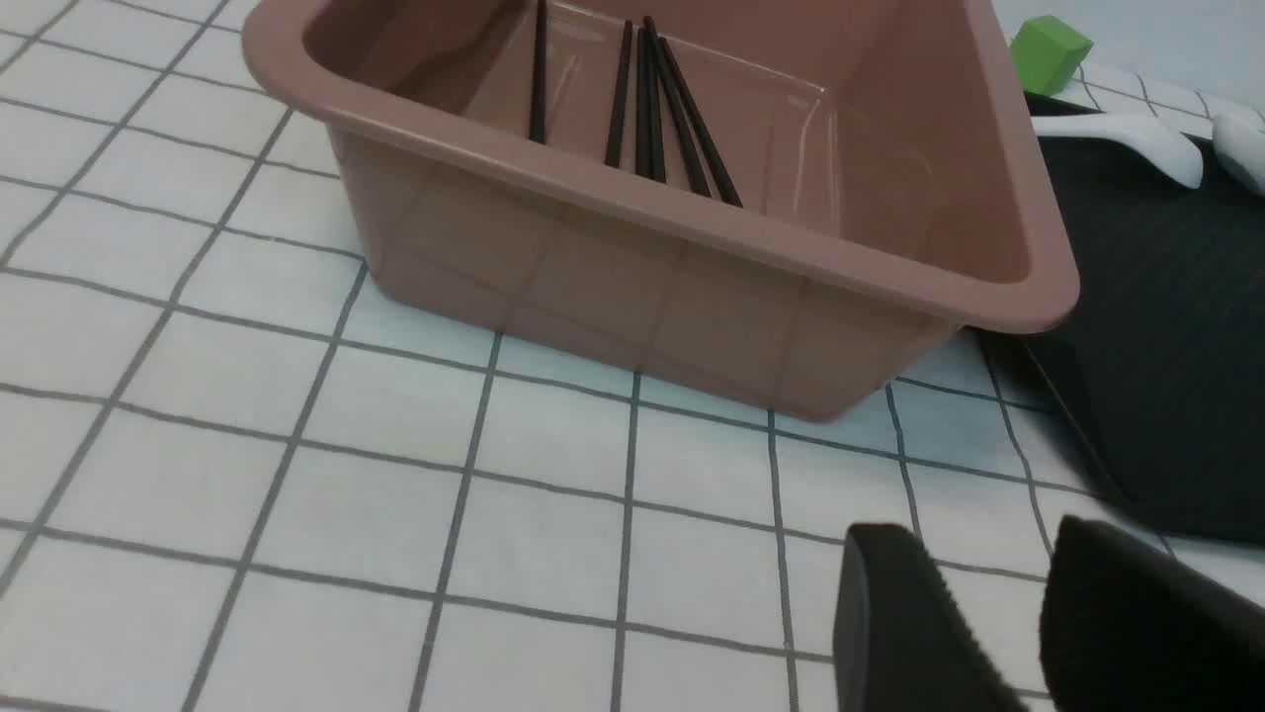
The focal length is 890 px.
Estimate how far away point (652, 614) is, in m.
0.230
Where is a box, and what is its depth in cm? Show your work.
Pixel: (691, 288)
Edges: (353, 210), (1057, 210)
Apparent size = 1057 - 353 = 704 px
Physical size ≈ 19.7 cm
Distance = focal length * physical size / apparent size = 890 * 19.7 / 704 = 24.9 cm
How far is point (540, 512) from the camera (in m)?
0.244
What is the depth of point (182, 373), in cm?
24.7
